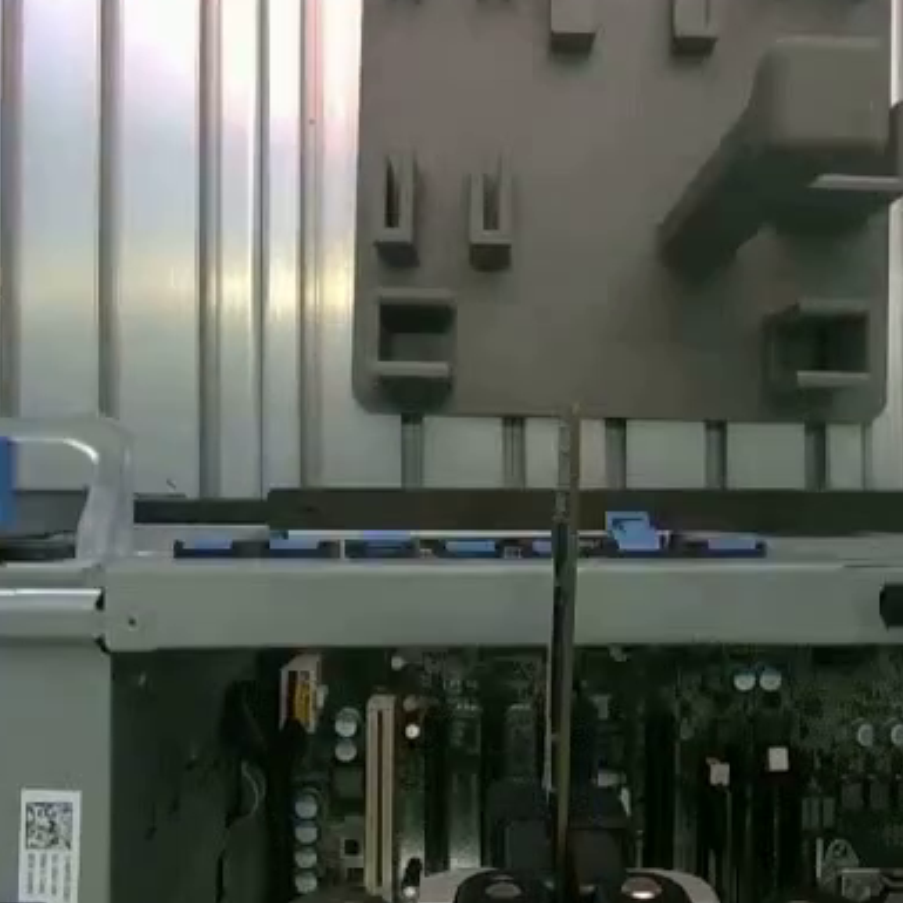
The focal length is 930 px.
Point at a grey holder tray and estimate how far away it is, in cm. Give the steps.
Pixel: (632, 125)
Edge pixels: (362, 146), (894, 158)
Apparent size = sqrt((894 - 362)**2 + (158 - 146)**2) = 532 px
Real size ~ 19.7 cm
Distance = focal length * real size / apparent size = 930 * 19.7 / 532 = 34.4 cm
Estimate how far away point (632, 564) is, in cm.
20.1
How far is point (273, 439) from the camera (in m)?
0.36
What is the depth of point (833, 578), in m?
0.19
